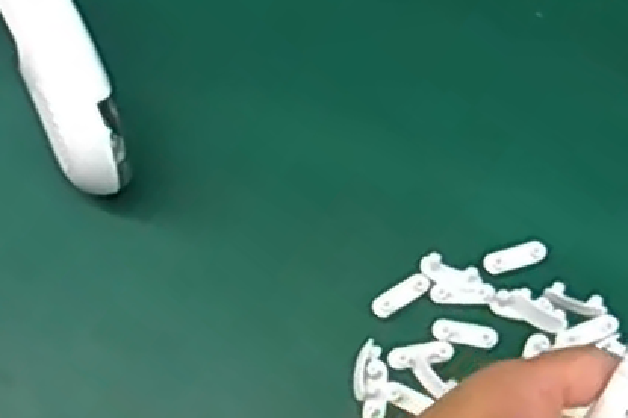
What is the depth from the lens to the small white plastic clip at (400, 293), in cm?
46.3
